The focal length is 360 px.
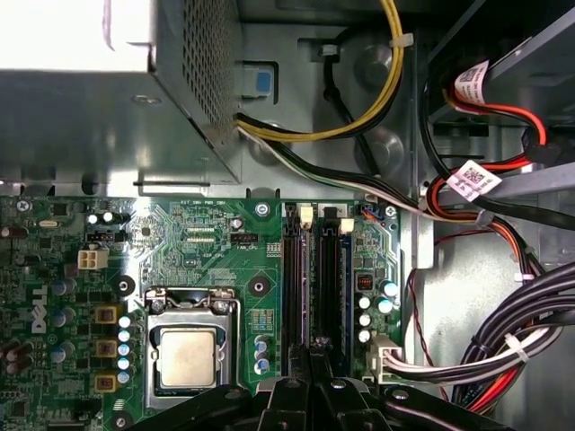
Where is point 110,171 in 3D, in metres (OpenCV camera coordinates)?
(-0.085, -0.023, 0.170)

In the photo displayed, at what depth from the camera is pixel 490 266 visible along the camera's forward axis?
22.1 centimetres

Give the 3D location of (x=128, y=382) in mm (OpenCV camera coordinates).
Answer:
(-87, 90, 194)

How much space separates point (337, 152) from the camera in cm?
21.3

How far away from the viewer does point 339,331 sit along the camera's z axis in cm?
18.8

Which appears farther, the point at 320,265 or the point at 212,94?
the point at 320,265

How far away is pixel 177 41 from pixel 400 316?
0.18 m

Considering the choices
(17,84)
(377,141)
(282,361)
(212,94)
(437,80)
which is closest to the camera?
(17,84)

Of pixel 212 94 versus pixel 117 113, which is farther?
pixel 212 94

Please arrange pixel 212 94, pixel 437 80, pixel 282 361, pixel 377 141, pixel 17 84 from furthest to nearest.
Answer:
pixel 377 141 → pixel 282 361 → pixel 437 80 → pixel 212 94 → pixel 17 84

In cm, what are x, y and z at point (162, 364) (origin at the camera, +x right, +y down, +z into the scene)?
(-6.7, 7.8, 19.1)

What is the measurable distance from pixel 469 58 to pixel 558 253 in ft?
0.31

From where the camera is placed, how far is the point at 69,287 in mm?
195

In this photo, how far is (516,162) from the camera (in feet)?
0.47

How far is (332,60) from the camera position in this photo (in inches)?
8.47

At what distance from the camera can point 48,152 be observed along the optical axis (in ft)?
0.41

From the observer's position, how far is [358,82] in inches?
8.52

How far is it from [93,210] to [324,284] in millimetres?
135

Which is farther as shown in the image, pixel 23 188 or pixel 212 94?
pixel 23 188

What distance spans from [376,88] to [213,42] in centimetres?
12.9

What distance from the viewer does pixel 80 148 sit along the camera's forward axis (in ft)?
0.39

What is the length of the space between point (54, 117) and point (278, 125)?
143 millimetres

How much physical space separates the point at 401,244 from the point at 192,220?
0.12m
